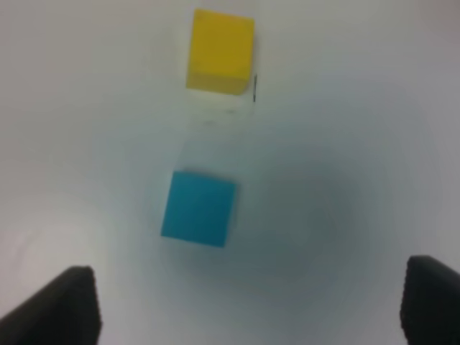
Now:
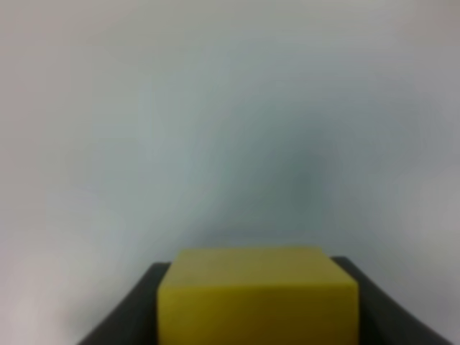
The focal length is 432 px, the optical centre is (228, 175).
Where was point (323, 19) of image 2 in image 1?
out of view
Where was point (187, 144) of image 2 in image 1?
out of view
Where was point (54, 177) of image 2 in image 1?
out of view
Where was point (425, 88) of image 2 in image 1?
out of view
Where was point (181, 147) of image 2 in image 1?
out of view
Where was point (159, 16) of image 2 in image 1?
out of view
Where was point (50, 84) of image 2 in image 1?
out of view
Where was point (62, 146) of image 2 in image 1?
out of view
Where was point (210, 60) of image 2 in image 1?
out of view
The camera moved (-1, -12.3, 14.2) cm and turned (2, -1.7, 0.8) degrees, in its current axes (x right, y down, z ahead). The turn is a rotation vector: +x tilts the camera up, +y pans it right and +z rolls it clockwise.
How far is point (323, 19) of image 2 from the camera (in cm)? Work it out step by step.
Same point in image 1: out of view, so can't triangulate
Estimated depth ≈ 18.6 cm
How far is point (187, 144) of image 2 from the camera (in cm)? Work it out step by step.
Same point in image 1: out of view, so can't triangulate
Estimated depth ≈ 17.5 cm
